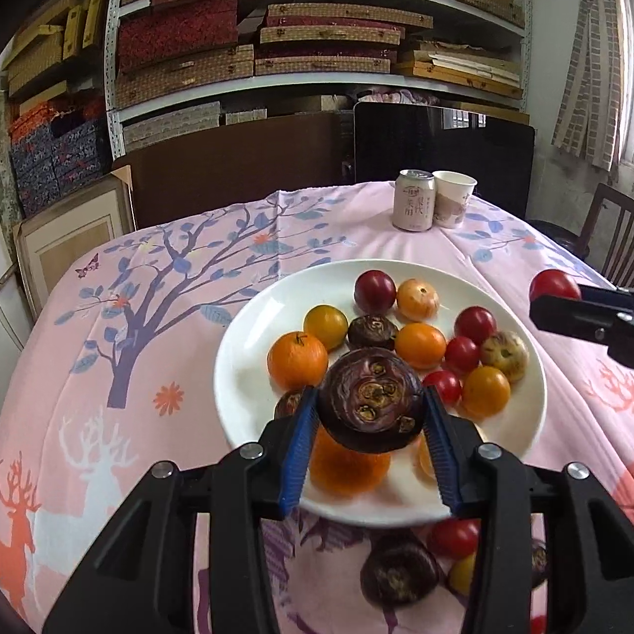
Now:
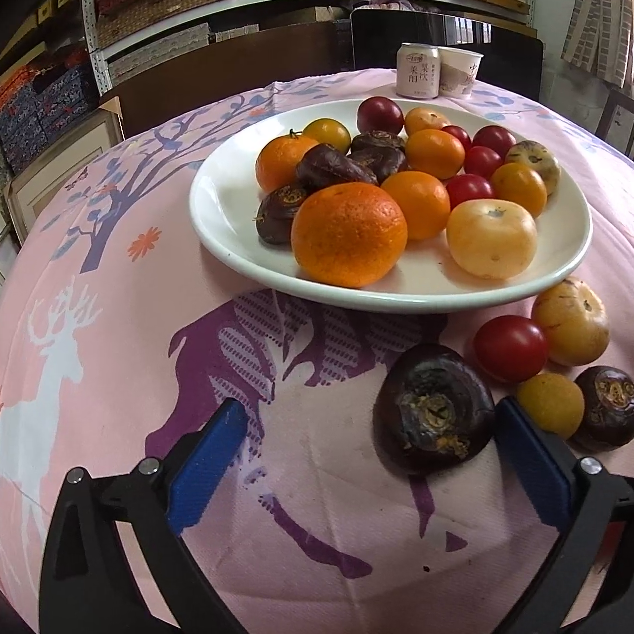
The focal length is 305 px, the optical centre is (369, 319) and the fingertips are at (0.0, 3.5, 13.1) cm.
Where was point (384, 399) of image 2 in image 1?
[367, 569]
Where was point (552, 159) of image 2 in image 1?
[521, 350]
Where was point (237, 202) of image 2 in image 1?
[253, 387]
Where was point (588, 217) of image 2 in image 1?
[544, 402]
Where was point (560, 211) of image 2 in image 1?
[523, 396]
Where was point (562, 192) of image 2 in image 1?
[528, 377]
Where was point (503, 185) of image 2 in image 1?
[472, 393]
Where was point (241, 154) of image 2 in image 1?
[252, 329]
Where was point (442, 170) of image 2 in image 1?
[424, 364]
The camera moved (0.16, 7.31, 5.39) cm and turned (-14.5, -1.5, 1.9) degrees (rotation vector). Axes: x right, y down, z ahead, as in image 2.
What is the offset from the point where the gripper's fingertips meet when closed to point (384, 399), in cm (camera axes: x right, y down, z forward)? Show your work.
Same point in image 1: (367, 569)
Lens distortion: too large to triangulate
Depth by eye ≈ 10.0 cm
Right of the camera = (x - centre x) × depth / focal length = (384 - 369) × 10.0 / 305 = 0.5 cm
Down from the camera = (y - centre y) × depth / focal length = (399 - 319) × 10.0 / 305 = 2.6 cm
Offset = (right, down, depth) - fingertips = (0.5, 2.6, 10.0) - (0.0, 3.5, 13.1) = (0.5, -0.9, -3.1) cm
Between the fingers? maybe
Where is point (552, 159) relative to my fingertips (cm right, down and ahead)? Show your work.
Same point in image 1: (521, 350)
Lens distortion: too large to triangulate
Depth by eye ≈ 15.6 cm
Right of the camera ≈ 12.2 cm
Down from the camera ≈ -10.7 cm
Offset = (right, down, depth) - fingertips = (12.2, -10.7, 15.6) - (0.0, 3.5, 13.1) = (12.2, -14.2, 2.5) cm
Between the fingers? no
